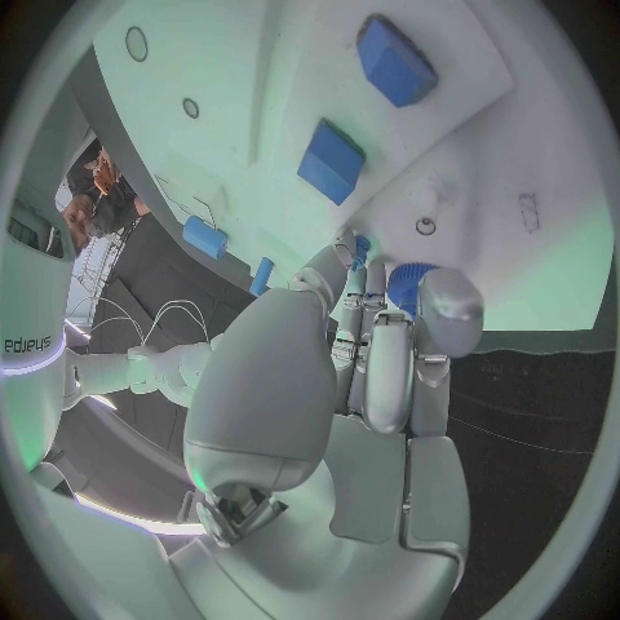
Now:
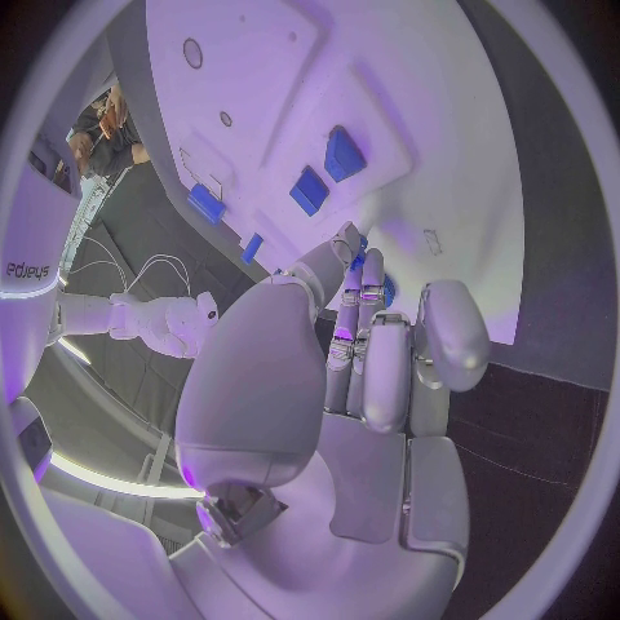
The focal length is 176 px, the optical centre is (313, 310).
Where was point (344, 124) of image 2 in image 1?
[381, 12]
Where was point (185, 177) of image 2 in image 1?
[177, 213]
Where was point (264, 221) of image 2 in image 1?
[271, 241]
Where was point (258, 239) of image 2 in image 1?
[269, 263]
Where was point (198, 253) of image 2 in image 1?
[215, 291]
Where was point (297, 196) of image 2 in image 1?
[314, 173]
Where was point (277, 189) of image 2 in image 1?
[280, 185]
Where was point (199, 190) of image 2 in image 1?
[192, 223]
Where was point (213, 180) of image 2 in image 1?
[199, 202]
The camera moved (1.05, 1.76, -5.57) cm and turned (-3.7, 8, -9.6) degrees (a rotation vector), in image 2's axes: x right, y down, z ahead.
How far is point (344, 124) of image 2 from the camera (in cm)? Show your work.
In image 1: (381, 12)
Lens distortion: too large to triangulate
Depth ≈ 7.3 cm
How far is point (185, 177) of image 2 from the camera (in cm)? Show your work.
In image 1: (177, 213)
Lens distortion: too large to triangulate
Depth ≈ 24.8 cm
